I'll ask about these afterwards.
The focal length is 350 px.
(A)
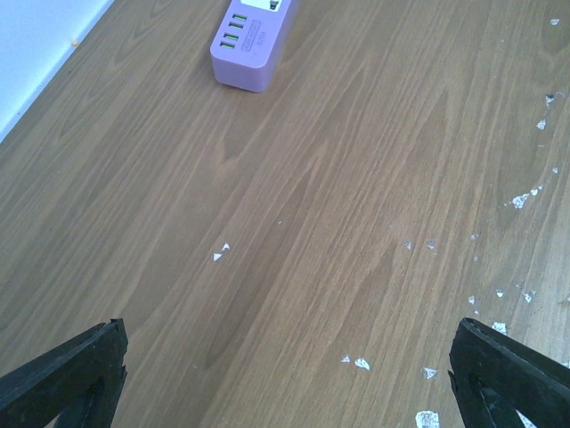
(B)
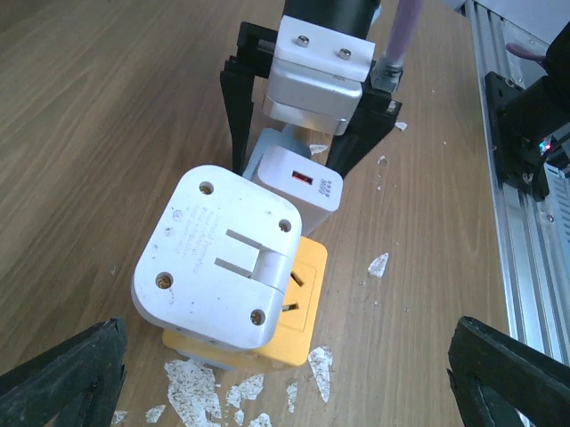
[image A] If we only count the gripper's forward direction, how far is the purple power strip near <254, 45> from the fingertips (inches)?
About 9.7 in.
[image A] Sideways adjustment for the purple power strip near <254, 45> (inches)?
Left 1.0 in.
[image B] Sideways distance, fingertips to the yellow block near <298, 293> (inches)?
Right 0.2 in.
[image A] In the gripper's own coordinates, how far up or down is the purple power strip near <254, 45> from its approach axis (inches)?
Up 3.0 in.
